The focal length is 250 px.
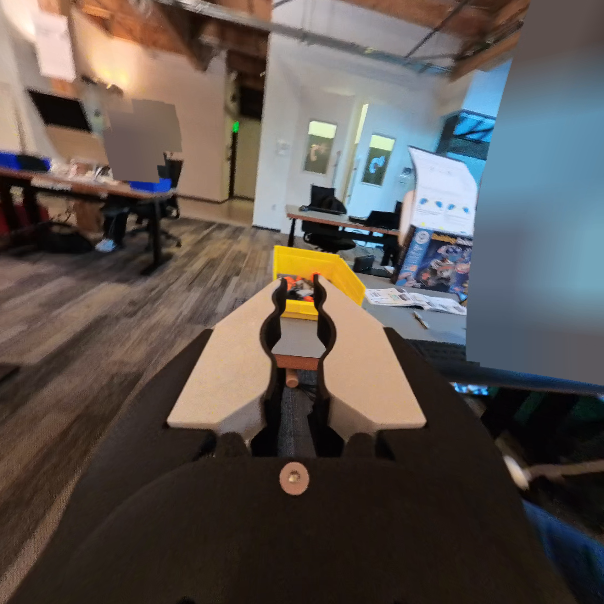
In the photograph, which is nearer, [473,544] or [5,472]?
[473,544]

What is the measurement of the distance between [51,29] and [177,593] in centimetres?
398.7

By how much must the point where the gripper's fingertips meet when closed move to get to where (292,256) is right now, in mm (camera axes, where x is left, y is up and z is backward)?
(30, 131, -663)

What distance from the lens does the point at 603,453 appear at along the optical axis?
33.39 inches

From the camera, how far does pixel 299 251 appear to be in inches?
32.00

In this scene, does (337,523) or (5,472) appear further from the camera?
(5,472)

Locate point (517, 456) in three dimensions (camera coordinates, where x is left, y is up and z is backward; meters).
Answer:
(-1.027, -0.735, -1.205)

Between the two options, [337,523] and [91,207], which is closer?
[337,523]

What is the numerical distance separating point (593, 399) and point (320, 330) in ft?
5.546

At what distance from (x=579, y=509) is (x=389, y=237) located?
6.300 ft

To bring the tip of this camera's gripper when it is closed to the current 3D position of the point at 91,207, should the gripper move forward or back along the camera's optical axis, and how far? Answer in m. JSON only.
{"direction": "forward", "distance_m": 2.785}

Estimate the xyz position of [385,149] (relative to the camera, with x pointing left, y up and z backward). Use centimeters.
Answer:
(-151.9, 276.2, -459.2)

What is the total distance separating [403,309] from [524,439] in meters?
1.147

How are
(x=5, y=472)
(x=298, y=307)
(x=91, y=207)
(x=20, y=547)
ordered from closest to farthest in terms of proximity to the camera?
(x=298, y=307) < (x=20, y=547) < (x=5, y=472) < (x=91, y=207)

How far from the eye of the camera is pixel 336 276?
808mm

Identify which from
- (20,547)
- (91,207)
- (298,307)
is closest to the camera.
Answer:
(298,307)

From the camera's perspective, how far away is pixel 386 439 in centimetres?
6.1

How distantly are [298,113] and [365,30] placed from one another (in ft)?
4.792

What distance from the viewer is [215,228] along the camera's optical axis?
175.49 inches

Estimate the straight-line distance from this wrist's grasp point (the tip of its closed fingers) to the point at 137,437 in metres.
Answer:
0.110

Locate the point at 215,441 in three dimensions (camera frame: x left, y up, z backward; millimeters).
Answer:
(21, -35, -63)

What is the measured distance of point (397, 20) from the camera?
12.516ft

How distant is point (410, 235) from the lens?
0.906 meters

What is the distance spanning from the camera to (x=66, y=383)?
1166 millimetres

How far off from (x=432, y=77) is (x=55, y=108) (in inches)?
202.92

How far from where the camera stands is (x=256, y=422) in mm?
72

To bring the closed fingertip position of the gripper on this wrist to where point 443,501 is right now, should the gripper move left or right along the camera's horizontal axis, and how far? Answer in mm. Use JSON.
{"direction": "right", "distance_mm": 27}
